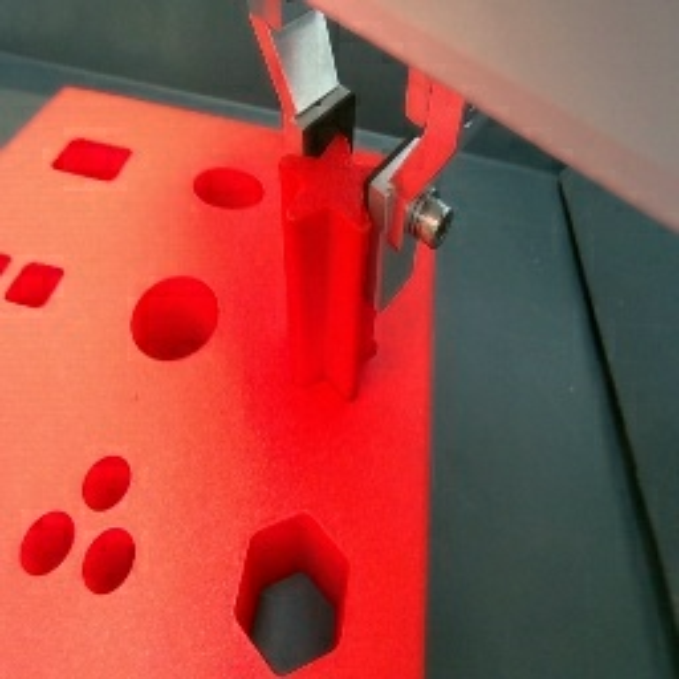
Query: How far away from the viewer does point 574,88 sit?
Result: Around 6.3 centimeters.
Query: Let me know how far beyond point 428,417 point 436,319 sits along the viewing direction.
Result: Around 9.2 centimeters.
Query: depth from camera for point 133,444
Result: Around 14.2 centimeters.
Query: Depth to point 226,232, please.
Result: Around 19.8 centimeters.
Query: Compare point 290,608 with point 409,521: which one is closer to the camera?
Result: Point 409,521.
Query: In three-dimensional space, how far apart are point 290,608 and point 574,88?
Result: Around 15.6 centimeters.
